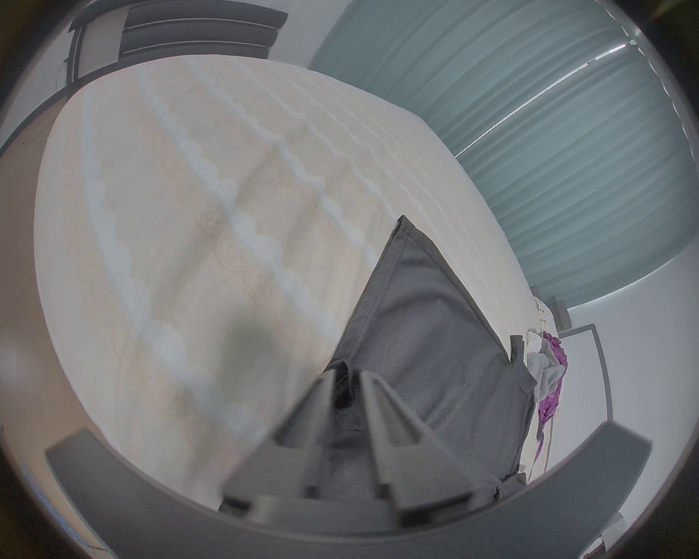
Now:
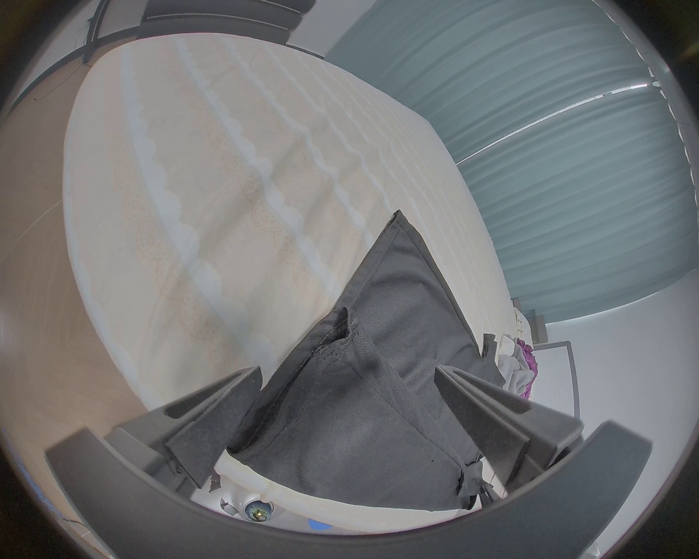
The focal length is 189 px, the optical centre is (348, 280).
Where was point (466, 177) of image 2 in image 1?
[467, 169]
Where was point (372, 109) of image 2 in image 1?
[359, 109]
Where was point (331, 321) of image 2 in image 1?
[330, 379]
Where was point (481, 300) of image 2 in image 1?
[503, 299]
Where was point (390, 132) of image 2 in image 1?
[382, 131]
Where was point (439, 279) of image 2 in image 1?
[459, 288]
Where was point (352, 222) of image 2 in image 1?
[348, 239]
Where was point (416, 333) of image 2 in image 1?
[440, 361]
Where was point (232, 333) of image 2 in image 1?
[207, 408]
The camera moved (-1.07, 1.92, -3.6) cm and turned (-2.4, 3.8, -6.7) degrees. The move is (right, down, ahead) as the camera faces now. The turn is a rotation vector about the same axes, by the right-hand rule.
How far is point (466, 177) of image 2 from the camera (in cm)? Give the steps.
Same point in image 1: (467, 169)
Lens distortion: too large to triangulate
Estimated depth ~ 123.2 cm
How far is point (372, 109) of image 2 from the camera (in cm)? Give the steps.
Same point in image 1: (359, 109)
Lens distortion: too large to triangulate
Estimated depth ~ 35.7 cm
